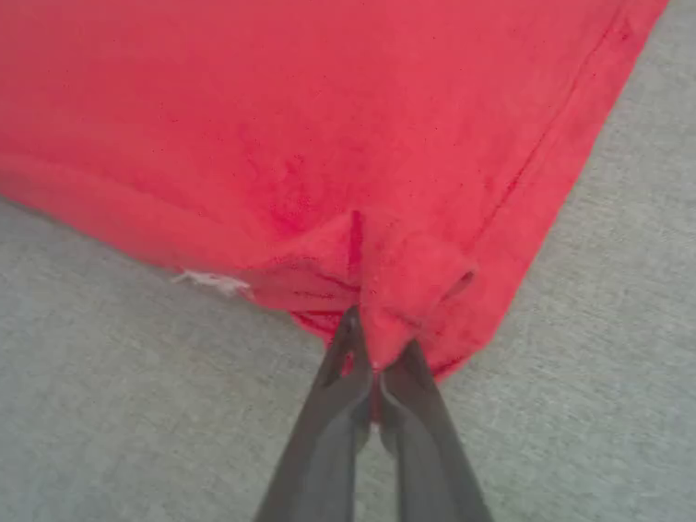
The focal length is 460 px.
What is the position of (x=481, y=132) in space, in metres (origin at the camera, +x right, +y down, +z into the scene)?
(0.048, -0.046, 0.163)

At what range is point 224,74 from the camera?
0.190m

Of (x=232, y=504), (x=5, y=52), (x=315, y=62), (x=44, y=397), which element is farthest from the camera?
(x=5, y=52)

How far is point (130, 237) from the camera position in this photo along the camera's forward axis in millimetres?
159

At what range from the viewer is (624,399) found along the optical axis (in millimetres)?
126

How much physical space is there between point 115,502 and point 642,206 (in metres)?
0.193

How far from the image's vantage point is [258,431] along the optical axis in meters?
0.137

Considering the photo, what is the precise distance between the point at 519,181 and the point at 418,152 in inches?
1.41

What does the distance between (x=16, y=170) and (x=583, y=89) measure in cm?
21.3

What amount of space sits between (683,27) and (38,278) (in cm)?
27.9

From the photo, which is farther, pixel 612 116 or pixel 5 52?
pixel 5 52

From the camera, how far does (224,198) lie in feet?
0.533

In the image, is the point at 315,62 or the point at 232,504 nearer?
the point at 232,504

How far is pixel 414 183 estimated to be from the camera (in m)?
0.156

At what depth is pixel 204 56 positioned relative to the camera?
0.643ft

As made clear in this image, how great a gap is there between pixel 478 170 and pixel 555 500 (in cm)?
10.3

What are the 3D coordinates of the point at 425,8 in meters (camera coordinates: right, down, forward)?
(0.033, -0.104, 0.191)

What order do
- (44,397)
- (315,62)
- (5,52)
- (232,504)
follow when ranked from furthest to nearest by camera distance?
(5,52) → (315,62) → (44,397) → (232,504)

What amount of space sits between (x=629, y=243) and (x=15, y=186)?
0.718ft

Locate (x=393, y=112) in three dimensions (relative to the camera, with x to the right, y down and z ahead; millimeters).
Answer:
(17, -55, 171)

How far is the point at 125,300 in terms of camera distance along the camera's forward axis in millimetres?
160

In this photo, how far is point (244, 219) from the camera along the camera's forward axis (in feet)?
0.515

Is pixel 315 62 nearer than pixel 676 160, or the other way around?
pixel 676 160
